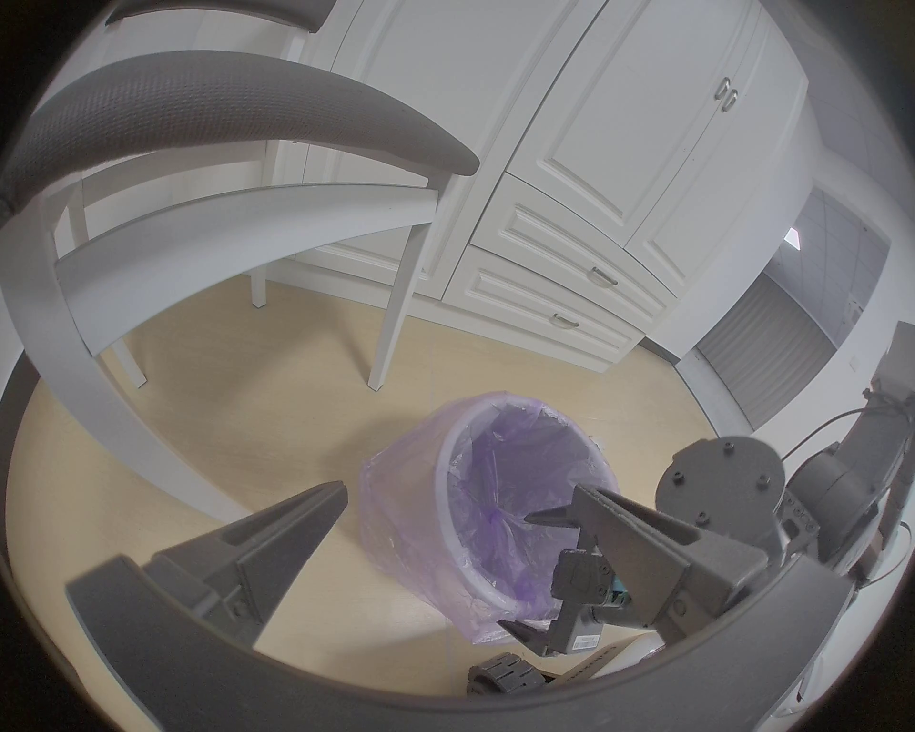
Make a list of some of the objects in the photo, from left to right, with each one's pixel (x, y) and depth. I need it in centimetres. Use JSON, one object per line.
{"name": "trash can", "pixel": [444, 507], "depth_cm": 17.3}
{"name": "white wooden cabinet", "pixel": [484, 283], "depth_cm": 64.1}
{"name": "white wooden cabinet", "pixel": [520, 224], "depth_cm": 52.0}

